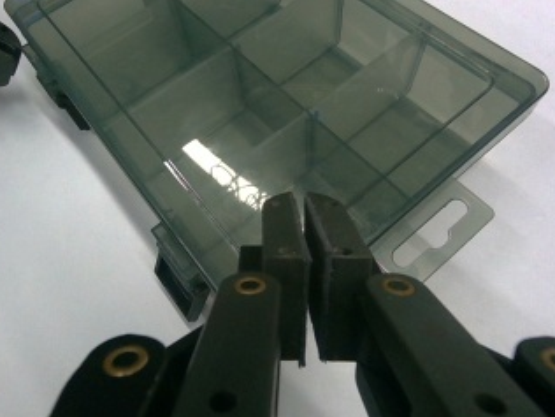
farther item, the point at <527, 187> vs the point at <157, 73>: the point at <157, 73>
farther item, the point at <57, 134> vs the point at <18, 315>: the point at <57, 134>
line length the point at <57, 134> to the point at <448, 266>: 20.2cm
